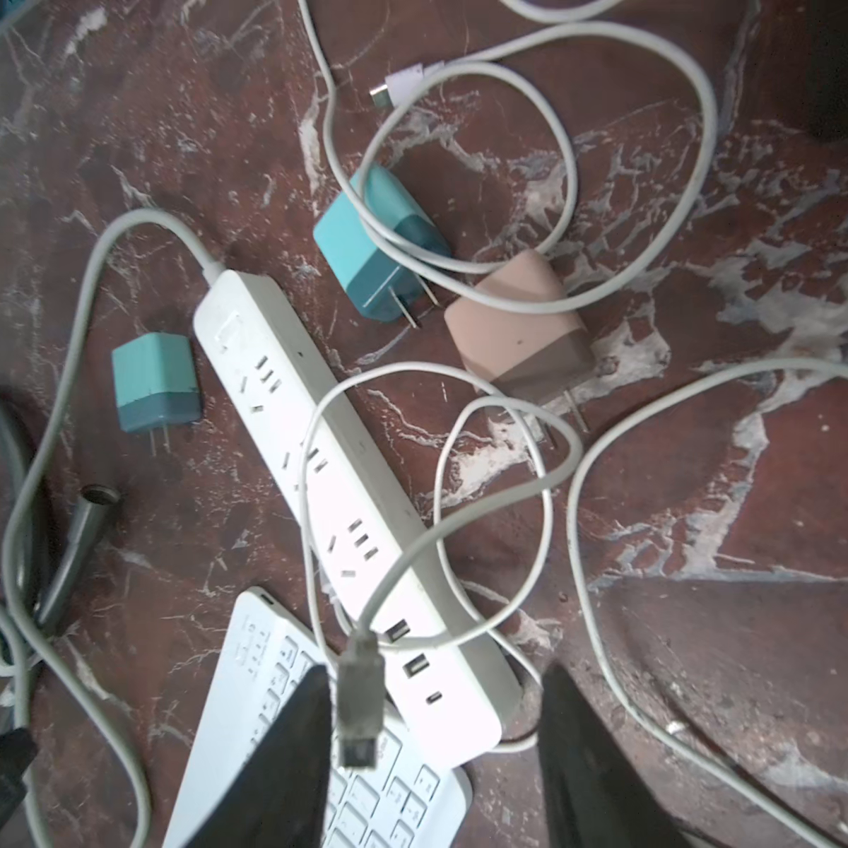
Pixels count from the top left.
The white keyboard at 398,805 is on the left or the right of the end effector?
left
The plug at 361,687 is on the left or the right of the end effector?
left
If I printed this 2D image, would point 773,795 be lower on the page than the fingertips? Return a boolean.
true
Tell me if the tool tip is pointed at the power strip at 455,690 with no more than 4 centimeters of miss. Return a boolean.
false
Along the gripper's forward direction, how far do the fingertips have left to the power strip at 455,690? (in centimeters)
about 5.7 centimeters
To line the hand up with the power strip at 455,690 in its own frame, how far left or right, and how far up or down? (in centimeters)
right 0.8 centimeters and down 8.1 centimeters
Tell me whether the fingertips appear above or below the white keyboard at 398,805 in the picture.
above
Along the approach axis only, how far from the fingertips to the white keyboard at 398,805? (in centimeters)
about 6.2 centimeters
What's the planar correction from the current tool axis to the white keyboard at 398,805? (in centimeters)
left 1.6 centimeters and down 16.4 centimeters
